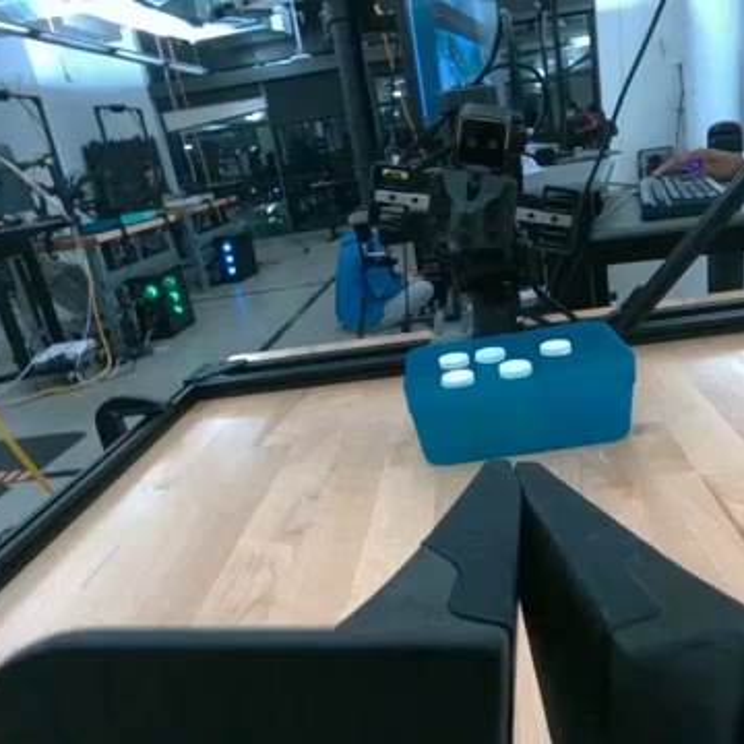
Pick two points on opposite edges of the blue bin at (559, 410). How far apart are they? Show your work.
Real span ~ 17.3 cm
Opposite edges: (410, 410), (633, 376)
Span in pixels = sqrt((633 - 410)**2 + (410 - 376)**2) = 226 px
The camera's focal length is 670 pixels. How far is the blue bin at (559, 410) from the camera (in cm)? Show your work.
Distance from the camera = focal length * real span / span in pixels = 670 * 17.3 / 226 = 51.3 cm
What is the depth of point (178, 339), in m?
4.677
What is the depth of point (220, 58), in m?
4.904
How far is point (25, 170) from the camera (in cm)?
415.9
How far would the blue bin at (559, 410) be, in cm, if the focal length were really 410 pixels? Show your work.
Distance from the camera = focal length * real span / span in pixels = 410 * 17.3 / 226 = 31.4 cm
